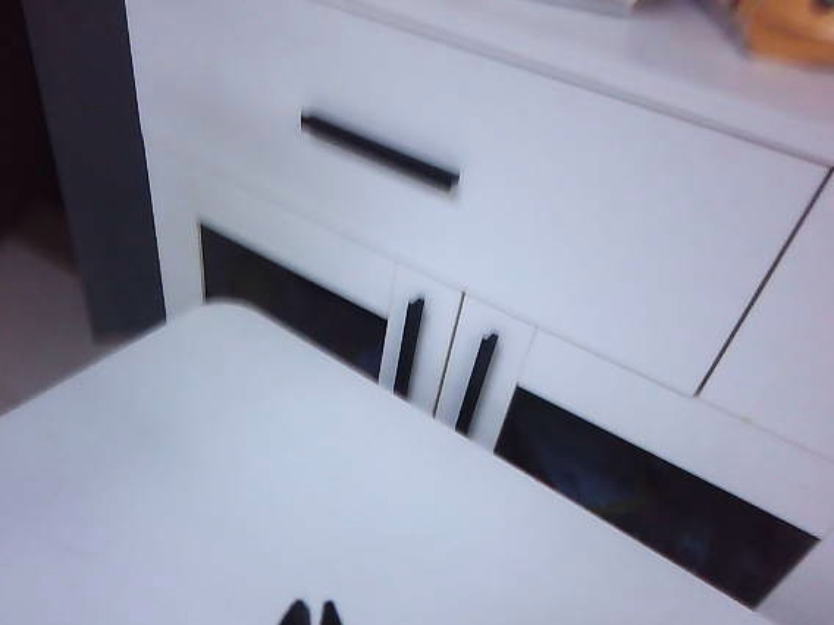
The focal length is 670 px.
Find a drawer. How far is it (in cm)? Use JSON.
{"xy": [623, 226], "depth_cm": 47.3}
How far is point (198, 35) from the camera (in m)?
0.605
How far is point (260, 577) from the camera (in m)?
0.480
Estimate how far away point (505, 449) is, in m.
0.653
